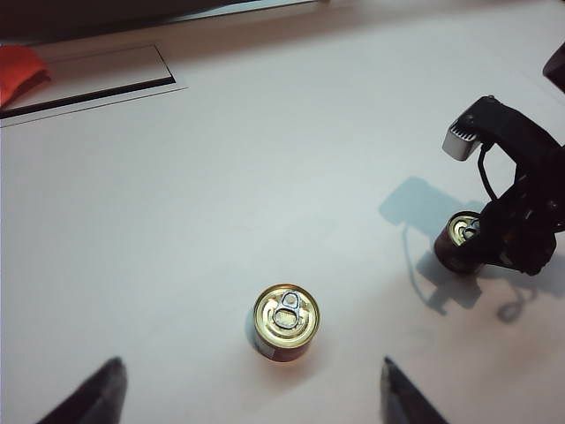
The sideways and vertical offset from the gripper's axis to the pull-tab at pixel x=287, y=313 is 0.5 cm right and 15.1 cm down.
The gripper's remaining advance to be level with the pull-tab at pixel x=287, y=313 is 18.2 cm.
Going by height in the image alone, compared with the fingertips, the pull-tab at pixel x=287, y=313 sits higher.
